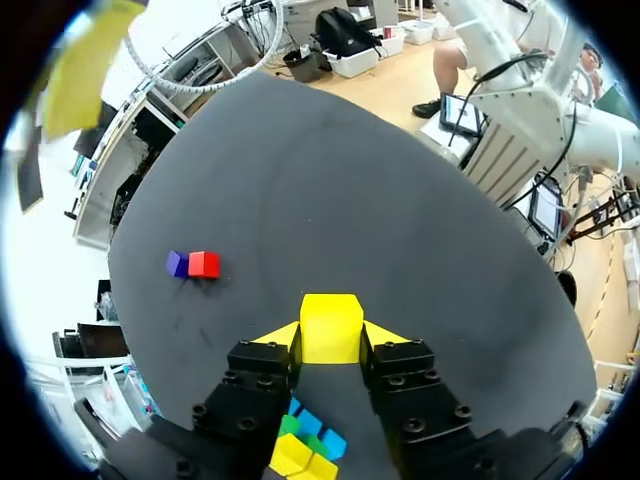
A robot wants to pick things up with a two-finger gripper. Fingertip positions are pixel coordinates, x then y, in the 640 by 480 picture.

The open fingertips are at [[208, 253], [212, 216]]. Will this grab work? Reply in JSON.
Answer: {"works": false, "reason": "finger_hits_object"}

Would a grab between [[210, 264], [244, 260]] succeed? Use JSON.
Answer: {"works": false, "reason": "finger_hits_object"}

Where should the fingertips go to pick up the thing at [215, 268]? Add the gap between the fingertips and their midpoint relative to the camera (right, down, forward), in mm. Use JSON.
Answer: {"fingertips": [[201, 249], [213, 288]], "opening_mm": 61, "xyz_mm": [-164, 32, 246]}

